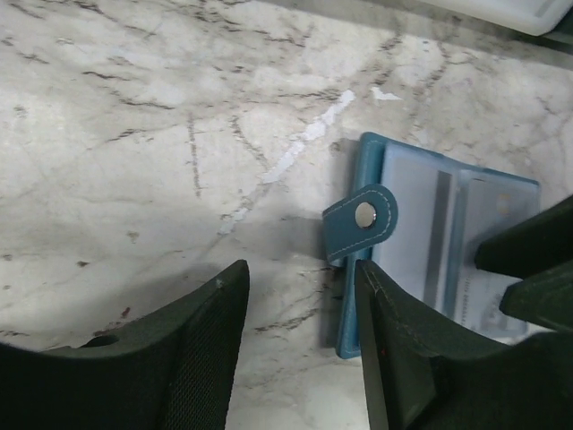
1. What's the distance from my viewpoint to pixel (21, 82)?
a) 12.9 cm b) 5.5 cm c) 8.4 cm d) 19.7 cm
a)
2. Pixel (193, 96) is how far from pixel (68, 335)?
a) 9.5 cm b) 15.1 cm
a)
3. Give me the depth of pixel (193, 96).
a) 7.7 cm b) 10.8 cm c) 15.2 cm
c)
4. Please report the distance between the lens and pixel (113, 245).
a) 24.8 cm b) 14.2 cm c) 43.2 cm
b)
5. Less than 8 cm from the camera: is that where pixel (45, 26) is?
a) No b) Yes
a)
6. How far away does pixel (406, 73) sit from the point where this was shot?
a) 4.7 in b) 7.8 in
b)
